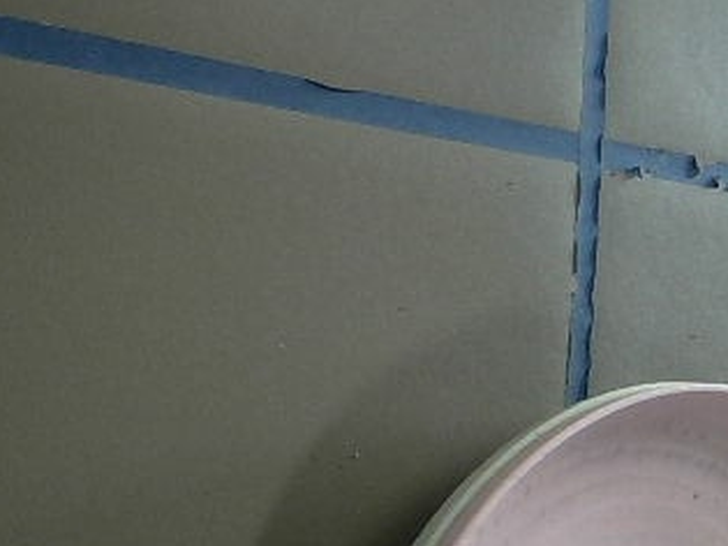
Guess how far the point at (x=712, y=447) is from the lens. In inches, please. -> I'd say 13.5 inches.
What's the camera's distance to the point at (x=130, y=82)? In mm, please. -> Approximately 277 millimetres.
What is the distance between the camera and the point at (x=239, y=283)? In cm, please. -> 29.2 centimetres or so.
